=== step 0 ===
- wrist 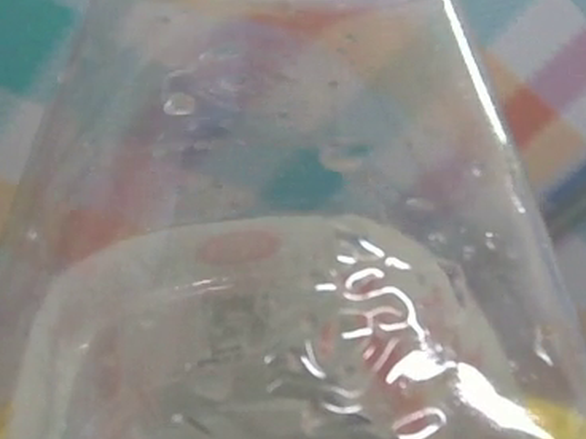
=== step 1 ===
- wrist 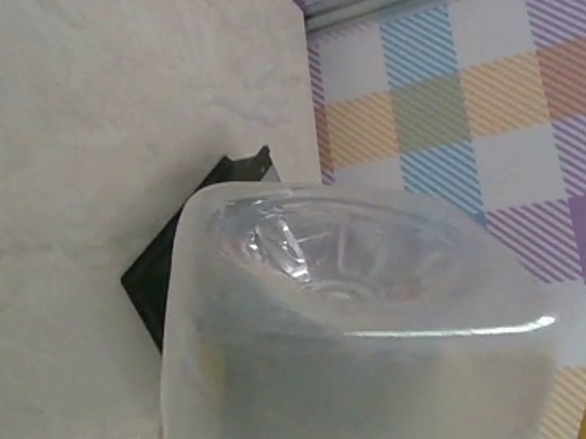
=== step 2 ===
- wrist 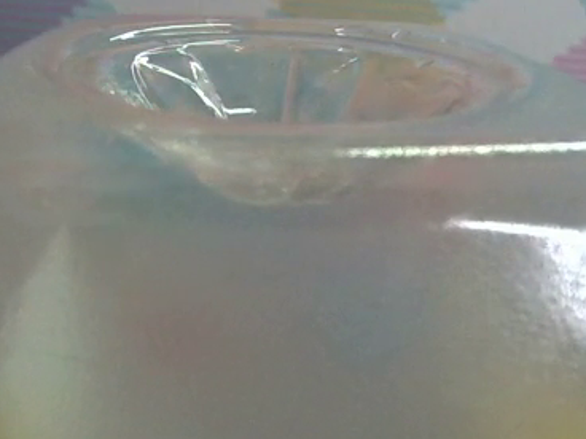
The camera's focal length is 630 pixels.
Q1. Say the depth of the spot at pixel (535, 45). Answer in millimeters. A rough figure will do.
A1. 484mm

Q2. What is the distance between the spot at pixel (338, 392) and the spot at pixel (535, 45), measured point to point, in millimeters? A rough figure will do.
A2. 494mm

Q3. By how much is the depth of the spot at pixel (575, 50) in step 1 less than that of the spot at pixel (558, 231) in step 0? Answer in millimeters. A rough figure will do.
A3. 186mm

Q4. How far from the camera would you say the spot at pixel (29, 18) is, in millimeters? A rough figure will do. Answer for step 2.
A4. 412mm

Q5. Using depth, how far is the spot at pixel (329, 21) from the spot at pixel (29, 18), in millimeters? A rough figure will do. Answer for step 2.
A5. 208mm

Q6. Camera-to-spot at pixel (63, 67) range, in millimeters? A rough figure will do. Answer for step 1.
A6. 373mm

